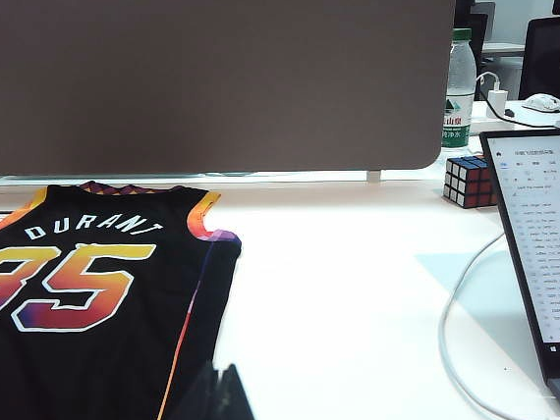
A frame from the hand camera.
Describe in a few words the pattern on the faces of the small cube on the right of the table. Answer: Grid of coloured squares
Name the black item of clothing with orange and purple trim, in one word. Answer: Jersey
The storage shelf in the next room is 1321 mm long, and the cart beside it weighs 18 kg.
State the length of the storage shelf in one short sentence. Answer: The storage shelf is 1321 mm long.
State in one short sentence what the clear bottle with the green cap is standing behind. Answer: The bottle is standing behind the puzzle cube.
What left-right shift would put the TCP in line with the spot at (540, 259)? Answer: 0.218m to the right.
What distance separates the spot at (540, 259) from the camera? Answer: Around 0.349m.
